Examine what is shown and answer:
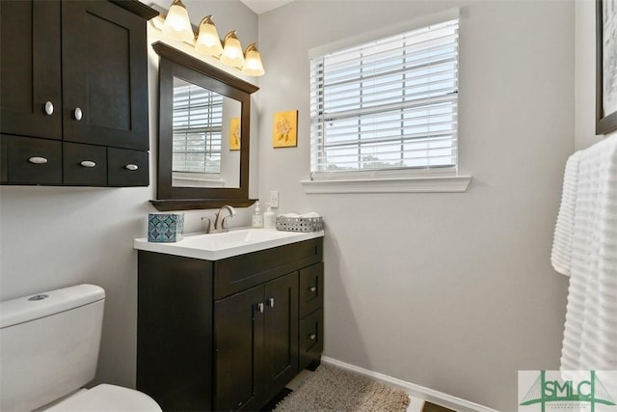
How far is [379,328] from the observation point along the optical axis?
6.31ft

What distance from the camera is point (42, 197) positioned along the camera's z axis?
4.14 feet

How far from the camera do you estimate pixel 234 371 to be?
4.61 ft

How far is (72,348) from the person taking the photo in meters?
1.19

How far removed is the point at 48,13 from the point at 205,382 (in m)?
1.52

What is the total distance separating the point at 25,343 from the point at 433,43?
2.30m

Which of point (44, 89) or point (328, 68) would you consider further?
point (328, 68)

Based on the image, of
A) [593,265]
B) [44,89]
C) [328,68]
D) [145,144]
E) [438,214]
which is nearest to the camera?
[593,265]

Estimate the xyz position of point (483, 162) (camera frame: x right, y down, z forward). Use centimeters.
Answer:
(93, -23, 162)

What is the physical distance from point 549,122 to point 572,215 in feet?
2.06

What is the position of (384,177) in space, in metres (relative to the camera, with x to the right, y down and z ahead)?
(0.47, -0.18, 1.91)

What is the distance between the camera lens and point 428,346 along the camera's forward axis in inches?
70.0

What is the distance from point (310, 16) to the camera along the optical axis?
84.6 inches

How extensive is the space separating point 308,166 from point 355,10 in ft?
3.43

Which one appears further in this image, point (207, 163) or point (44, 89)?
point (207, 163)

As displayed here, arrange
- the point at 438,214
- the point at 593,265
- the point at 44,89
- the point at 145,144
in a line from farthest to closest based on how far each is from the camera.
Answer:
the point at 438,214 → the point at 145,144 → the point at 44,89 → the point at 593,265

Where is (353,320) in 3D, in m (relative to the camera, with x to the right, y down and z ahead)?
(0.29, 0.75, 2.01)

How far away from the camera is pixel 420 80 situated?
1.79 meters

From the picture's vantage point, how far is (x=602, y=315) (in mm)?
593

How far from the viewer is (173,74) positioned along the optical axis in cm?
173

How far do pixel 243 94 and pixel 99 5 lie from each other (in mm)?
1055

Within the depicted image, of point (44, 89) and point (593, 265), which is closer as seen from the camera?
point (593, 265)

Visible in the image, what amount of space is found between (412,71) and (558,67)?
69cm
